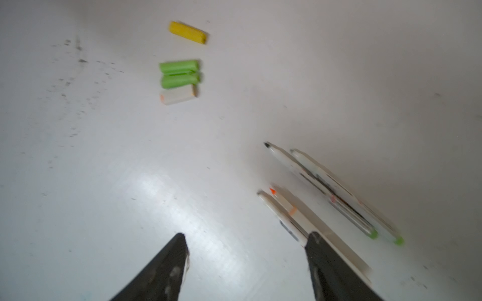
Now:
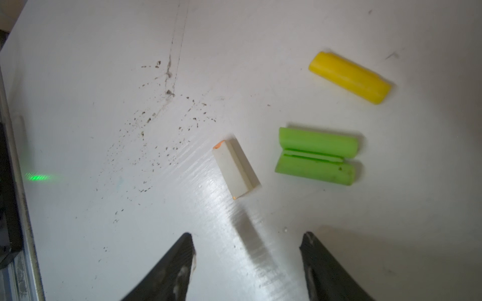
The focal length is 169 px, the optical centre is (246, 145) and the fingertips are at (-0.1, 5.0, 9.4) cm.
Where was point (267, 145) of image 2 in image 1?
[155, 74]
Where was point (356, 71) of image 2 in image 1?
[189, 28]
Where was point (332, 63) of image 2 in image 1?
[178, 26]
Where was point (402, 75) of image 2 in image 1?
[211, 30]
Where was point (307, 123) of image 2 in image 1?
[175, 60]
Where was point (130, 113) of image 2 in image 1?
[47, 83]
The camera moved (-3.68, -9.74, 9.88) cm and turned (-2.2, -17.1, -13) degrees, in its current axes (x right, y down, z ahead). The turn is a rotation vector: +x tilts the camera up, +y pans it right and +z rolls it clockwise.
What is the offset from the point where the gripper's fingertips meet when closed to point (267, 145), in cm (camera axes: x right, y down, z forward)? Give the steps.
Same point in image 1: (155, 74)
Lens distortion: small, but non-square pixels can throw off triangulation
Depth ≈ 11.4 cm
Right of the camera = (x - centre x) · depth / focal length = (267 - 246) · 11.4 / 169 = 1.4 cm
Down from the camera = (y - centre y) · depth / focal length = (145 - 145) · 11.4 / 169 = 0.0 cm
Offset = (right, down, depth) - fingertips = (1.4, 0.0, 11.4) - (-0.1, 5.0, 9.4) = (1.5, -5.0, 2.0) cm
Would closing now pinch that exact spot? no
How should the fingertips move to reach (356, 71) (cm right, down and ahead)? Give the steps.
Same point in image 1: (189, 28)
Lens distortion: small
Without the rotation = (189, 28) rotated by (2.2, 17.1, 13) degrees = (268, 18)
Disparity in x = 268 - 356 = -88 px
Pixels from centre = 268 - 246 = 22 px
Depth = (focal length · move right - pixels from centre · move ahead) / disparity = (169 · (-3.68) - 22 · 9.88) / (-88) = (-621.92 - 217.36) / (-88) = -839.28 / (-88) = 9.5 cm
Right of the camera ≈ 6.2 cm
Down from the camera ≈ -3.9 cm
Offset = (right, down, depth) - fingertips = (6.2, -3.9, 9.5) - (-0.1, 5.0, 9.4) = (6.3, -8.9, 0.1) cm
Would closing now pinch that exact spot? no
